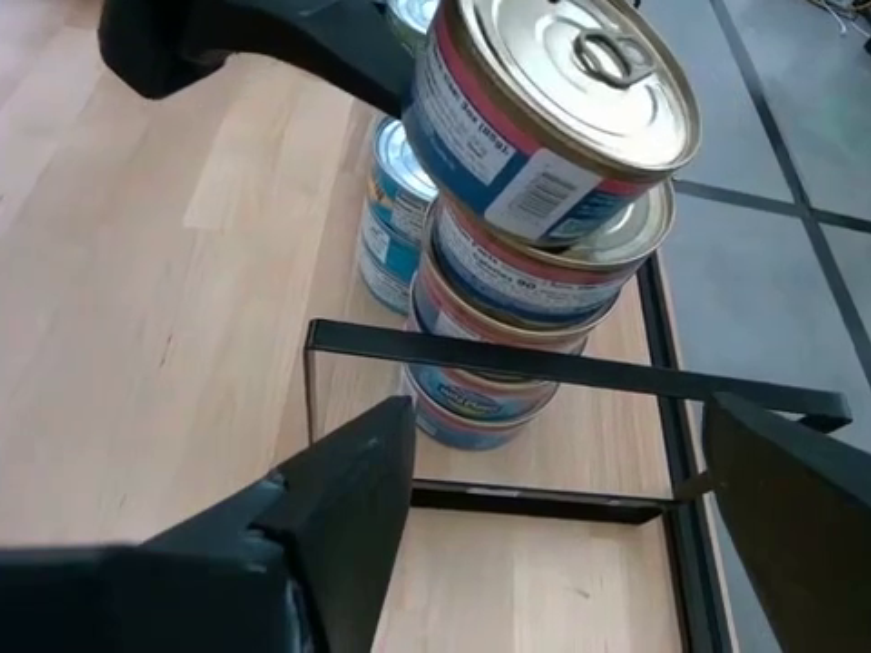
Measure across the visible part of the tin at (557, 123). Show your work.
Real size ~ 8.8 cm
Edge pixels: (405, 123), (699, 123)
Size in pixels = 699 - 405 = 294 px
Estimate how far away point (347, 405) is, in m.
0.316
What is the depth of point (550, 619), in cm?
32.4
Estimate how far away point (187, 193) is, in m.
0.423
